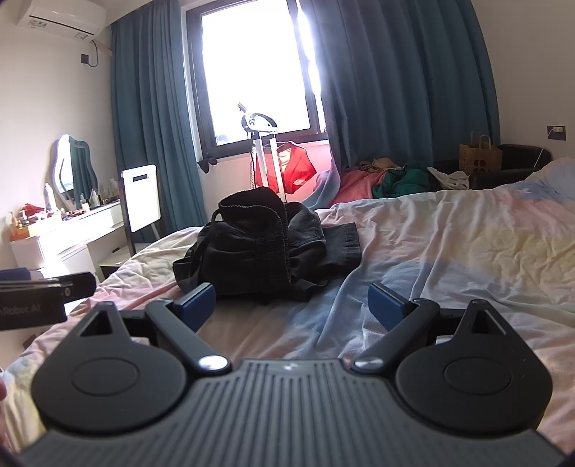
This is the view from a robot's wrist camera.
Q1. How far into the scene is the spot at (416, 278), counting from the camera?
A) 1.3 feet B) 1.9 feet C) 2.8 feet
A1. A) 1.3 feet

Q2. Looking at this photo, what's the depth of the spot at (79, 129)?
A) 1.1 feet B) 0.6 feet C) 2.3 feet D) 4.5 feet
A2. D) 4.5 feet

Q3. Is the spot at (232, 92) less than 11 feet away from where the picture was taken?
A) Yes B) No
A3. A) Yes

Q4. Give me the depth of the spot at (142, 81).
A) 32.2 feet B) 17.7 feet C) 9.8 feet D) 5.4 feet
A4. D) 5.4 feet

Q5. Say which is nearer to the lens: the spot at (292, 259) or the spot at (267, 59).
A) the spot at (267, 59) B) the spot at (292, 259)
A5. B) the spot at (292, 259)

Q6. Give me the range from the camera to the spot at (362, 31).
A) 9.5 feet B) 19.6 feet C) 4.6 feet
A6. C) 4.6 feet

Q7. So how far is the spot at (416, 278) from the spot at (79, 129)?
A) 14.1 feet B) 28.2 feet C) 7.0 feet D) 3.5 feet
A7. C) 7.0 feet

